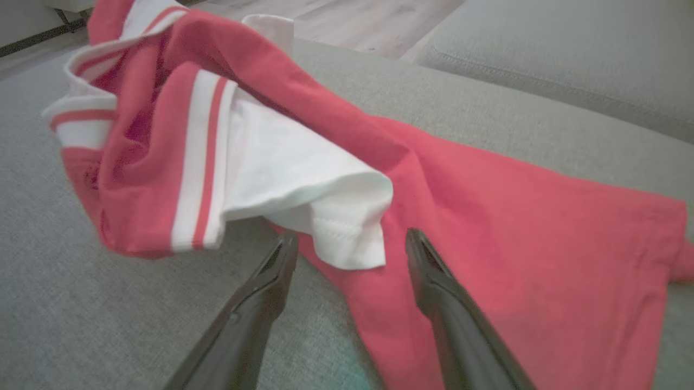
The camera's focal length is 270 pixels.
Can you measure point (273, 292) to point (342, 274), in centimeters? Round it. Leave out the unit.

5

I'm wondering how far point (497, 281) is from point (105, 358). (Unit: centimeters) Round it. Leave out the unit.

18

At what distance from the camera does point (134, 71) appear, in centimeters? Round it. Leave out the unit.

10

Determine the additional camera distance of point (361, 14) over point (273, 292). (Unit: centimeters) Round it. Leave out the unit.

147

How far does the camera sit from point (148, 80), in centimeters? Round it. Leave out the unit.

11

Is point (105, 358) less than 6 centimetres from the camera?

No

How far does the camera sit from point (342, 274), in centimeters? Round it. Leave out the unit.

12

